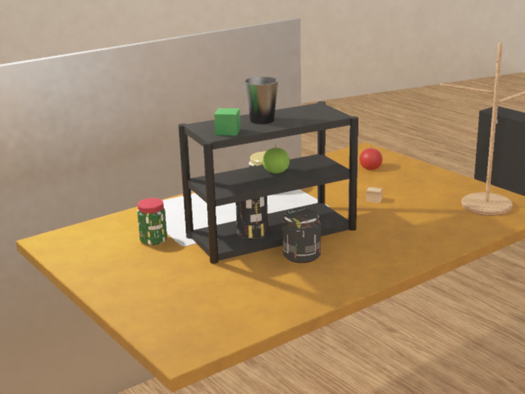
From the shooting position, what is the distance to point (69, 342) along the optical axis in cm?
251.1

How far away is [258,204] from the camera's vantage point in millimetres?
1829

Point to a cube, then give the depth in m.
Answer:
(227, 121), 1.725 m

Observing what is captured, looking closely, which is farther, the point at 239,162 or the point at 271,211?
the point at 239,162

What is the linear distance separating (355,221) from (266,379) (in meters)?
1.005

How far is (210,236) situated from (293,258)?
0.189 meters

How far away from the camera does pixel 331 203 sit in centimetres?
209.5

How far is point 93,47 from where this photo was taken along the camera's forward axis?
204.64 inches

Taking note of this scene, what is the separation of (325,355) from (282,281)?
1.226 meters

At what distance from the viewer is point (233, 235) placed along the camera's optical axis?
6.193 feet

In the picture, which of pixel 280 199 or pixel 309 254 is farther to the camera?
pixel 280 199

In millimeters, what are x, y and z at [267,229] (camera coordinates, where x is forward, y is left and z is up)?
(1879, -12, -76)

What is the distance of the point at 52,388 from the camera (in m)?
2.524

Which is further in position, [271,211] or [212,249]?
[271,211]

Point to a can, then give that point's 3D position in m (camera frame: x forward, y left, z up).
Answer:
[252, 218], at (1.837, 0.023, -0.050)

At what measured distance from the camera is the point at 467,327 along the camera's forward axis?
3009 mm

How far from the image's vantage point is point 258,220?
1.843m

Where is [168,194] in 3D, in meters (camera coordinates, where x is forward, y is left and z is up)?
(2.575, 0.301, 0.007)

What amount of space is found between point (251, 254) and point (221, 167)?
0.879 m
